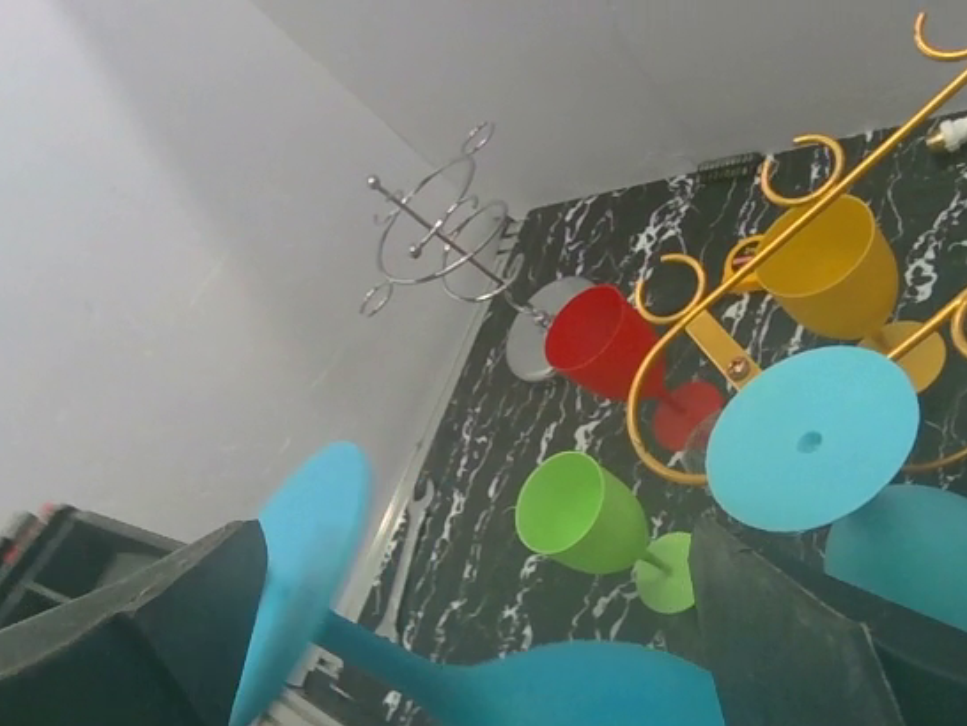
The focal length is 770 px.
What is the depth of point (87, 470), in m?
0.839
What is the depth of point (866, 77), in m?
0.698
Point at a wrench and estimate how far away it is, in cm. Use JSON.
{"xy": [420, 500], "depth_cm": 97.8}
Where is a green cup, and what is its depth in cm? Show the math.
Pixel: (571, 487)
Edges: (530, 478), (632, 562)
Size in pixels = √((632 − 530)² + (562 − 478)²) = 132 px
Physical size ≈ 10.2 cm
Depth = focal length × physical size ÷ size in pixels = 770 × 10.2 ÷ 132 = 59.5 cm
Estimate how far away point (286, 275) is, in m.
0.975
